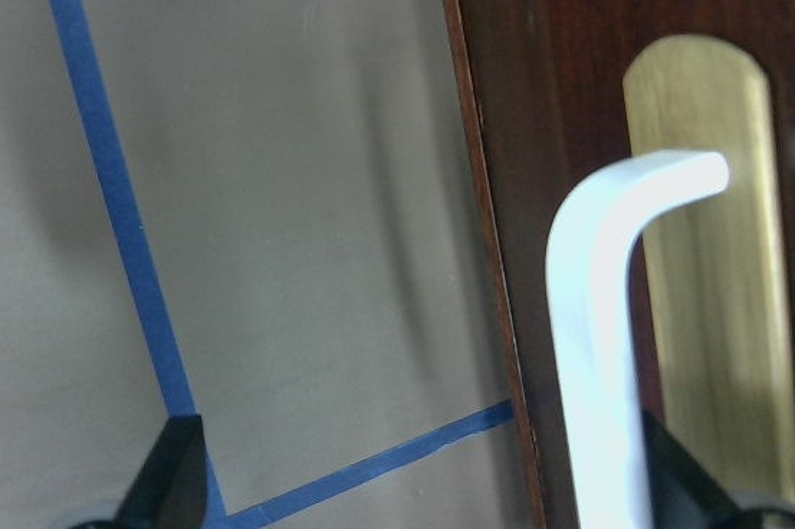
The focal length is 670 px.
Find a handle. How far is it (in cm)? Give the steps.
Pixel: (598, 331)
Edge pixels: (575, 499), (651, 152)
Span in the image = sqrt((651 - 575)^2 + (499 - 152)^2) = 355 px
True span: about 7.5 cm
Depth = focal length * true span / span in the image = 670 * 7.5 / 355 = 14.2 cm
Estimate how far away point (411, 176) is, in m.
0.28
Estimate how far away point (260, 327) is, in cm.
26.2
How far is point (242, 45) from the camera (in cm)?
24.9
